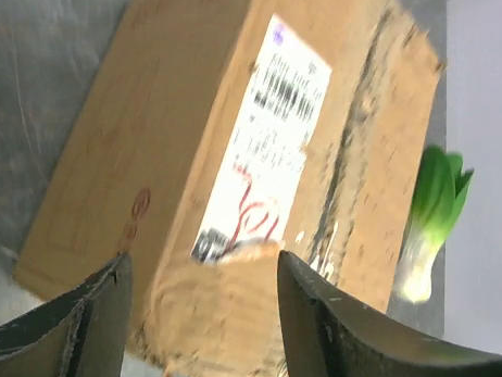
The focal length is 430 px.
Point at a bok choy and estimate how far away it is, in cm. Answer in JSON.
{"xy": [431, 216], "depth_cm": 63.2}
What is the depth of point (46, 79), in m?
0.32
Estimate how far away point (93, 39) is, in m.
0.34
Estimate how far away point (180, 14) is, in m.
0.25
